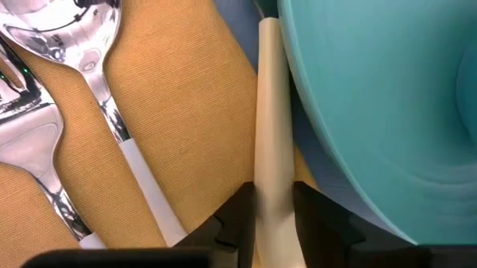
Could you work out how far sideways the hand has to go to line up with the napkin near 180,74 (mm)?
left: 36mm
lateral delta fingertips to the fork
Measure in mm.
left: 84mm
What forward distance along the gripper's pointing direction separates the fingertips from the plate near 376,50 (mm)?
29mm
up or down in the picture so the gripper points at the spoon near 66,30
up
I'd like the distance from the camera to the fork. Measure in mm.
86mm
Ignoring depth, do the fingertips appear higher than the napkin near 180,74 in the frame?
no
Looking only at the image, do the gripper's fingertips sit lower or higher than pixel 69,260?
higher
